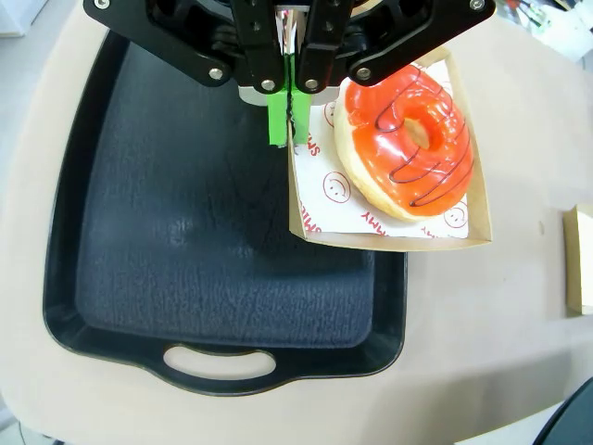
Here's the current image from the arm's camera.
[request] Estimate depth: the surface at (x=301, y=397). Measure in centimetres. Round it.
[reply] 25 cm.
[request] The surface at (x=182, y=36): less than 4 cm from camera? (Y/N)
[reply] N.
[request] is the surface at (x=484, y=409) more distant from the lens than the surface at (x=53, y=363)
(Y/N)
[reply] Y.
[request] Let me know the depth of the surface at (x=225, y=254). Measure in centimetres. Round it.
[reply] 26 cm.
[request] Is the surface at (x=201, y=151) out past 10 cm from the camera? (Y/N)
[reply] Y.
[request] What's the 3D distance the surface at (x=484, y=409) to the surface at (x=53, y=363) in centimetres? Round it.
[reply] 42 cm.
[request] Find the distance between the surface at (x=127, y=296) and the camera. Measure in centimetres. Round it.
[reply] 24 cm.
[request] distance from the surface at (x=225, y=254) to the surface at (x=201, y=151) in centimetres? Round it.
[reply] 9 cm.
